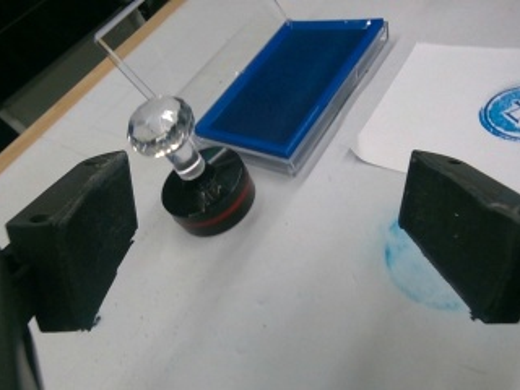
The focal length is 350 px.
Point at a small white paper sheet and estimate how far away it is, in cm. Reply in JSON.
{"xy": [486, 106], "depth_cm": 18.9}
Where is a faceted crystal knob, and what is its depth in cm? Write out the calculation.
Location: (163, 119)
Edge pixels: (159, 157), (189, 107)
Apparent span = sqrt((189 - 159)^2 + (157 - 107)^2) = 58 px
True span ≈ 2.9 cm
Depth = focal length * true span / apparent span = 350 * 2.9 / 58 = 17.5 cm
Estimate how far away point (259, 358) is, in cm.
15.4
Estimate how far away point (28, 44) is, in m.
1.482
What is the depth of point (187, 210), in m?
0.194
